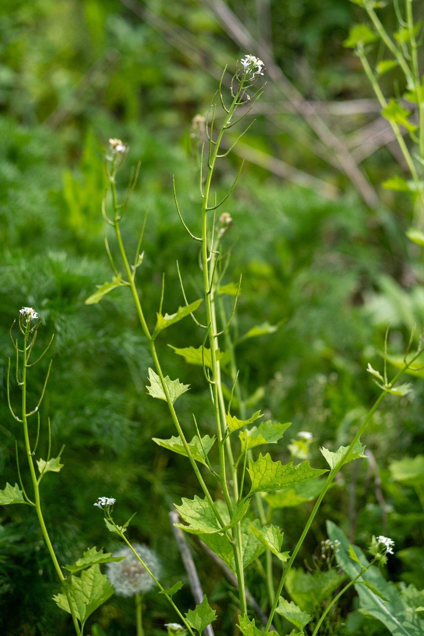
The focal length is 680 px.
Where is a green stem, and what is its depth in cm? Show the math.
Position in the image: (213, 359)
Edge pixels: (239, 84), (243, 611)
Span in pixels = sqrt((243 - 239)**2 + (611 - 84)**2) = 527 px
Real span ~ 34.7 cm
Distance = focal length * real span / span in pixels = 680 * 34.7 / 527 = 44.8 cm
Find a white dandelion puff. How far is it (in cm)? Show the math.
Position in the image: (133, 570)
Edge pixels: (113, 586), (156, 554)
Span in pixels = sqrt((156 - 113)**2 + (586 - 554)**2) = 54 px
Real span ~ 4.6 cm
Distance = focal length * real span / span in pixels = 680 * 4.6 / 54 = 57.9 cm
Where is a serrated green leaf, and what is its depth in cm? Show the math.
Position in the image: (278, 474)
Edge pixels: (250, 475), (327, 471)
Span in pixels = sqrt((327 - 250)**2 + (475 - 471)**2) = 77 px
Real span ~ 5.1 cm
Distance = focal length * real span / span in pixels = 680 * 5.1 / 77 = 45.0 cm
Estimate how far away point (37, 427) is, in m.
0.656
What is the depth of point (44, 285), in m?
0.660
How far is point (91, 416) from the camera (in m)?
0.663
